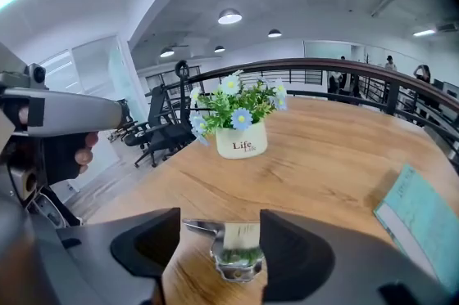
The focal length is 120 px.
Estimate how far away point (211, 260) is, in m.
0.126
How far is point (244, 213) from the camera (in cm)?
17.4
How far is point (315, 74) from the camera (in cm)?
336.4
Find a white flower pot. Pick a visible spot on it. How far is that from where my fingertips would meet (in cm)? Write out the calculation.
Where the fingertips would meet: pixel (208, 209), depth ~ 10.7 cm
White flower pot: pixel (241, 141), depth ~ 25.4 cm
Forward = object depth - fingertip depth = 25.4 - 10.7 = 14.7 cm
Right of the fingertips ~ 6.0 cm
Down from the fingertips ~ -7.5 cm
Straight-line distance = sqrt(forward**2 + right**2 + down**2) = sqrt(14.7**2 + 6.0**2 + (-7.5)**2) = 17.6 cm
